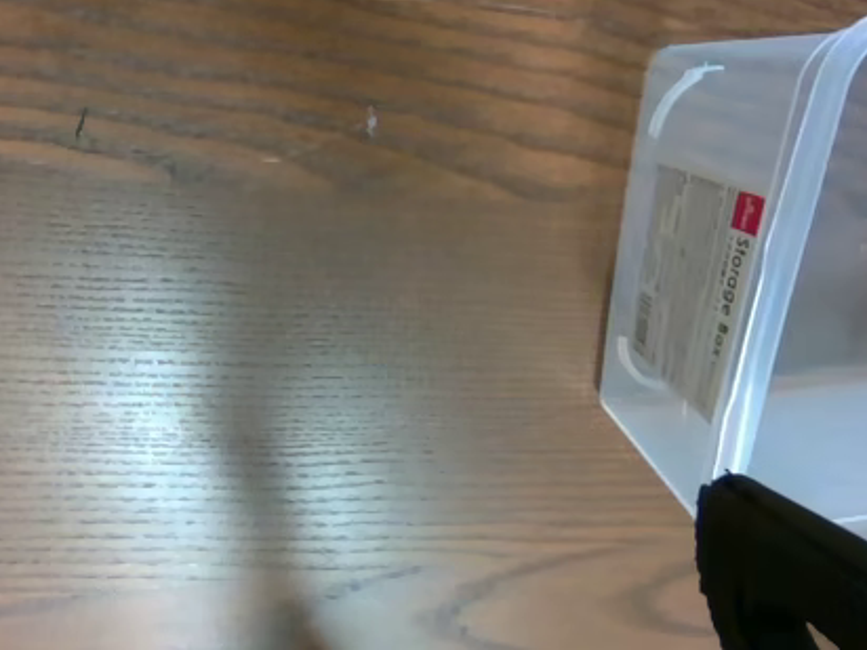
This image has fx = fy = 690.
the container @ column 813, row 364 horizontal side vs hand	Right.
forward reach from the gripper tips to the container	221 mm.
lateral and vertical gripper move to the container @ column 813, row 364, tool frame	Right 233 mm, down 122 mm.
